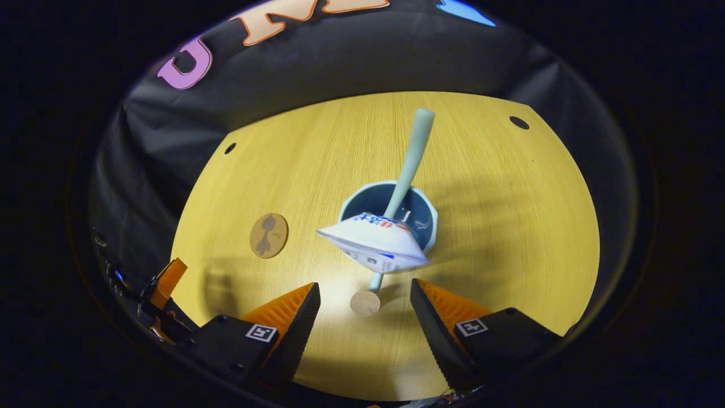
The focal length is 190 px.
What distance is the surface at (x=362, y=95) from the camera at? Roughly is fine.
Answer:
About 16in.
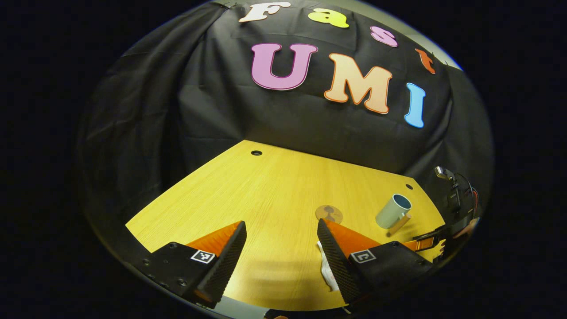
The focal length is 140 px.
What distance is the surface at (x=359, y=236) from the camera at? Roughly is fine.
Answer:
About 4in.
